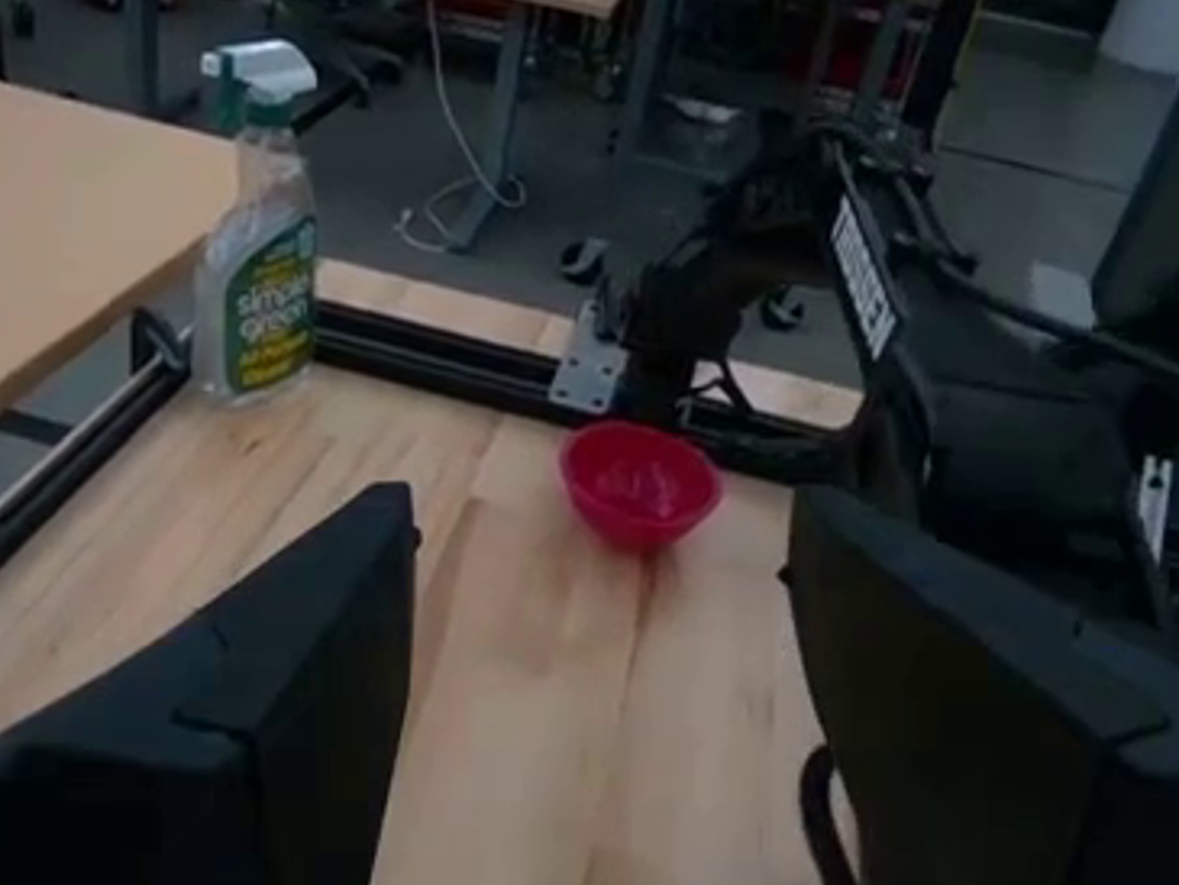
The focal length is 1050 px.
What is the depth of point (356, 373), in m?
0.90
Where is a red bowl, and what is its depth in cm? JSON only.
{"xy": [641, 476], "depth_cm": 78.7}
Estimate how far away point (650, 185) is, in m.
3.85
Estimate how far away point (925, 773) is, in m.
0.08
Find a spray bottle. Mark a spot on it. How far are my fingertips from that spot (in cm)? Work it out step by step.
Where the fingertips would meet: at (627, 542), depth ≈ 11.0 cm
Spray bottle: at (253, 279), depth ≈ 78.0 cm
Forward = object depth - fingertip depth = 78.0 - 11.0 = 67.0 cm
Right of the fingertips ≈ -21.7 cm
Down from the fingertips ≈ -7.9 cm
Distance = sqrt(forward^2 + right^2 + down^2) = sqrt(67.0^2 + (-21.7)^2 + (-7.9)^2) = 70.9 cm
